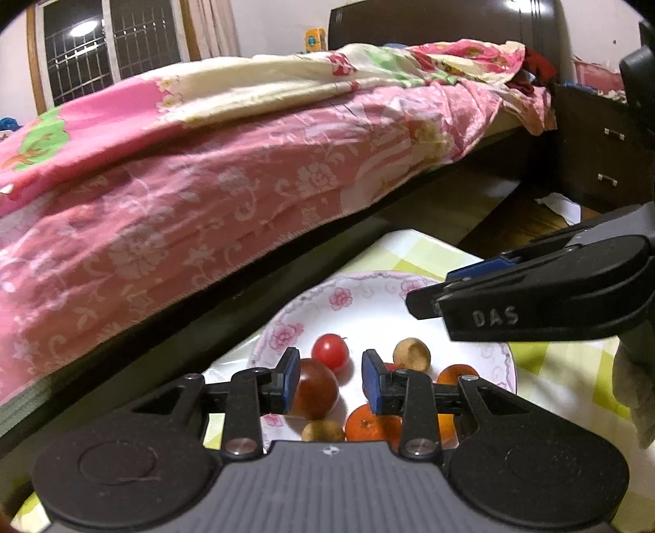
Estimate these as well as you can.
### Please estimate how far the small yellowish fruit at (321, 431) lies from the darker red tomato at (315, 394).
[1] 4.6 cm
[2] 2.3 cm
2

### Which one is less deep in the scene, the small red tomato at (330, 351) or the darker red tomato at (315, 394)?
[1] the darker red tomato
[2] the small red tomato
1

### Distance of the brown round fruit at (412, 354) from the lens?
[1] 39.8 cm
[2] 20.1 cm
2

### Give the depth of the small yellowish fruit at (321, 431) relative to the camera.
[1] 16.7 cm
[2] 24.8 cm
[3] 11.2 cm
1

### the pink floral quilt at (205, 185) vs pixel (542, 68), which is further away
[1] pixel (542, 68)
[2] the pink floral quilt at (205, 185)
1

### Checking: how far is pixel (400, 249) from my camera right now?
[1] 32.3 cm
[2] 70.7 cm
1

